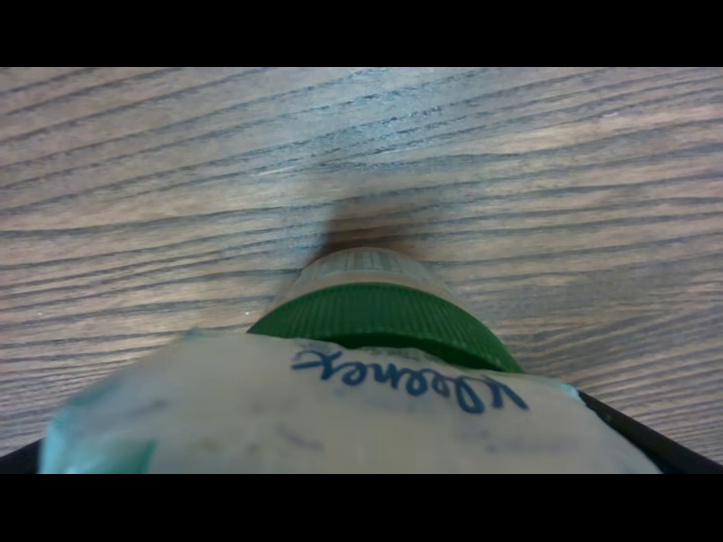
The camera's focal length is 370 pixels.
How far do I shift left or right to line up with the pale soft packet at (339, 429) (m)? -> left by 0.002 m
